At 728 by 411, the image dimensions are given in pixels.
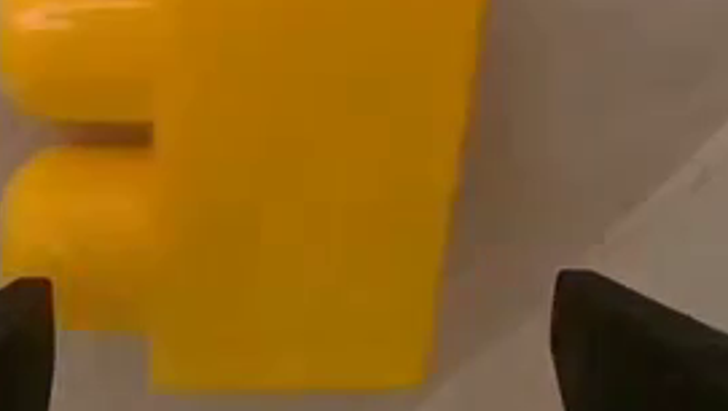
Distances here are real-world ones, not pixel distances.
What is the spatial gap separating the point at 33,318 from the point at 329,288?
0.135ft

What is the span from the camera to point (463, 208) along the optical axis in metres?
0.153

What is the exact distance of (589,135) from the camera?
0.153 meters

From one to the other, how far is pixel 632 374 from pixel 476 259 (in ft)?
0.225

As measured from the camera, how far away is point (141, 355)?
0.150 metres

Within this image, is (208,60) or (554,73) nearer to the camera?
(208,60)

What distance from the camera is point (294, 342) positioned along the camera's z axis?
0.390ft

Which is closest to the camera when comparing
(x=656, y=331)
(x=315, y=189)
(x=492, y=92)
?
(x=656, y=331)

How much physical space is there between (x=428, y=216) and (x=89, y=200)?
0.144 ft

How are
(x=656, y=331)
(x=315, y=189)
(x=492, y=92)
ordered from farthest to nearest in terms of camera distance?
(x=492, y=92), (x=315, y=189), (x=656, y=331)

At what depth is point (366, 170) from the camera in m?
0.110

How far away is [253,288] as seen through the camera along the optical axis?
114mm

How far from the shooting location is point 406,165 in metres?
0.111

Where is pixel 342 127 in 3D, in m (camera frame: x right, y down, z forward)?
(-0.003, -0.009, 0.107)

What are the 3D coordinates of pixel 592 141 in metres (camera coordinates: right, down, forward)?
(0.036, -0.011, 0.153)

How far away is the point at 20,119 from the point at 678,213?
0.112 metres

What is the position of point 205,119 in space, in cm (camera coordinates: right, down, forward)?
(-1.9, -1.0, 10.3)

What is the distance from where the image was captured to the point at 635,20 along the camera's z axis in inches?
5.76

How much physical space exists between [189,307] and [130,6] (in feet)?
0.131

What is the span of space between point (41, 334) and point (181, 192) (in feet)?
0.083

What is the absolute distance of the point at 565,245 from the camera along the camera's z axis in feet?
0.526

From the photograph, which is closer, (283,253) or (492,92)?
(283,253)

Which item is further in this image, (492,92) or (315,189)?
(492,92)
